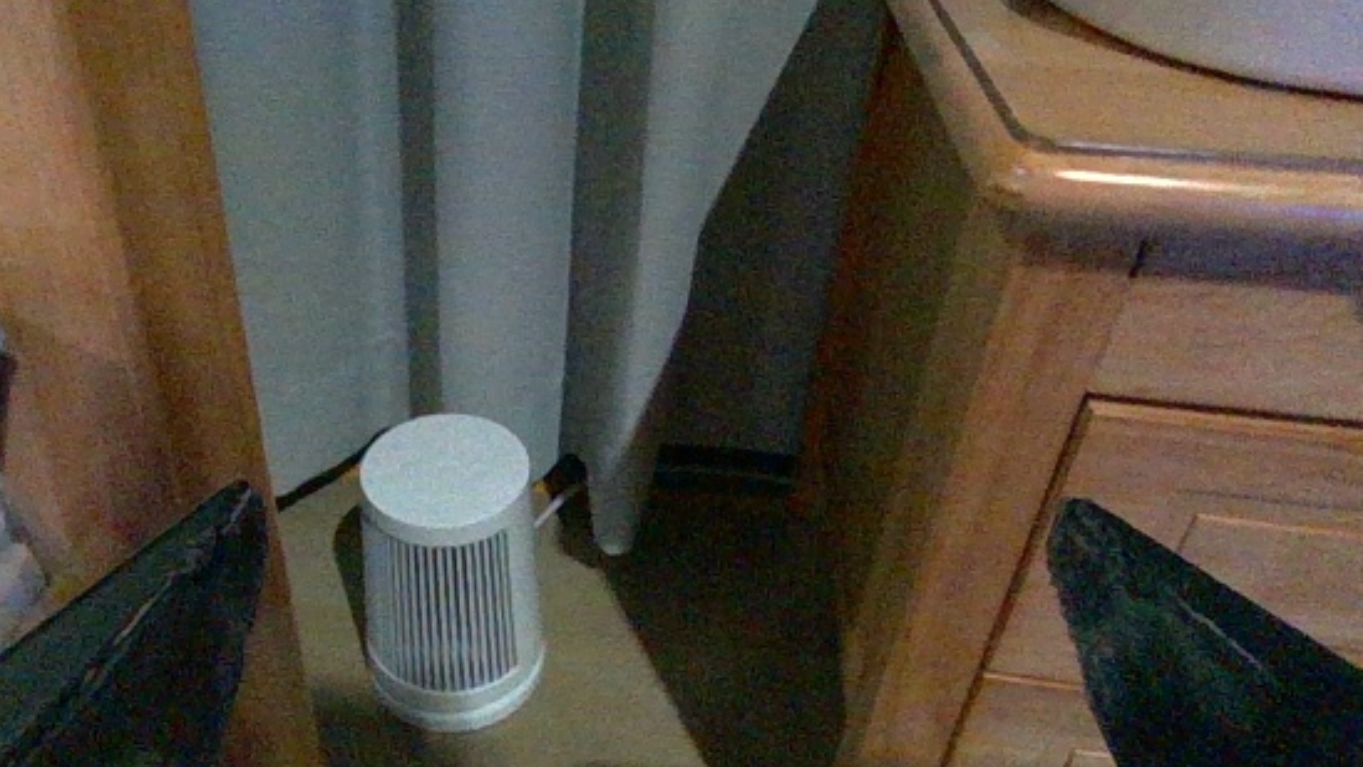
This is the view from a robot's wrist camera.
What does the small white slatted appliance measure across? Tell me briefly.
Probably around 12.7 centimeters.
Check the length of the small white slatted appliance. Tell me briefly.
I'd guess 23.5 centimeters.
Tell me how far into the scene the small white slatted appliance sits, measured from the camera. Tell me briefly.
I'd say 66.7 centimeters.
